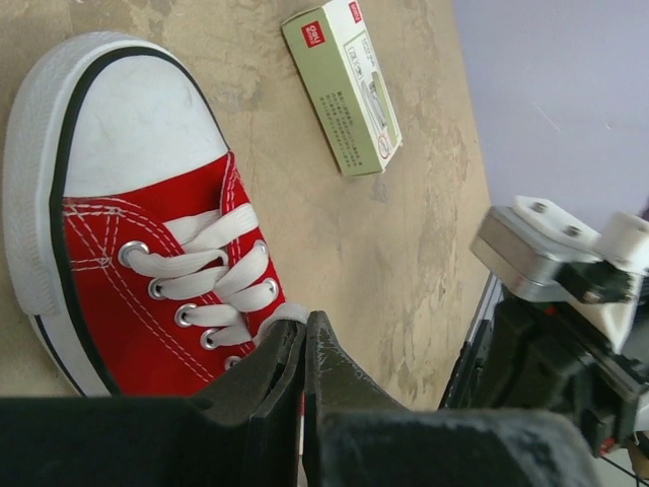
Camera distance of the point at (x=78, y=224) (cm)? It's about 13.3 cm away.
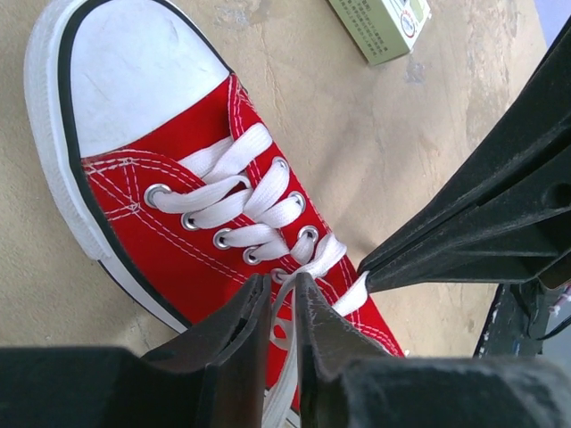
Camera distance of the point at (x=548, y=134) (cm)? It's about 12.3 cm away.
